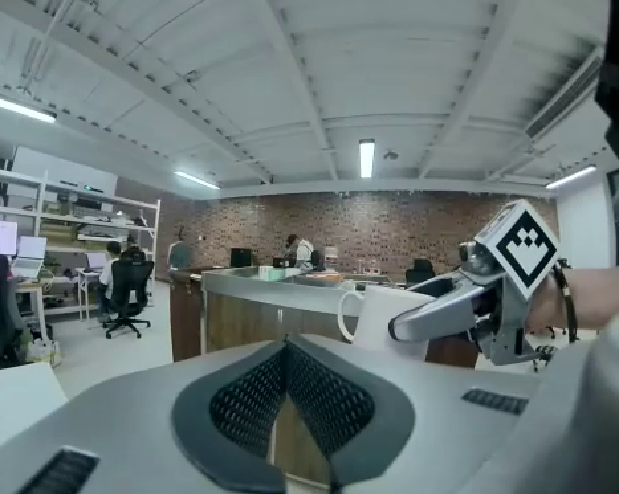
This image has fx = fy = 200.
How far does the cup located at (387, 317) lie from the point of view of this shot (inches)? 7.5 inches
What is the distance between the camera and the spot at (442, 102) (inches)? 71.5 inches
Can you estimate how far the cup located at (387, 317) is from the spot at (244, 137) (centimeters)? 319.3 centimeters
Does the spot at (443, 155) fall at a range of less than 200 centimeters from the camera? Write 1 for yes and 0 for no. 0
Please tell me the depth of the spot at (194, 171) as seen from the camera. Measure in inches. 150.7 inches
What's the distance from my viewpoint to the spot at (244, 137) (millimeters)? 2670 millimeters
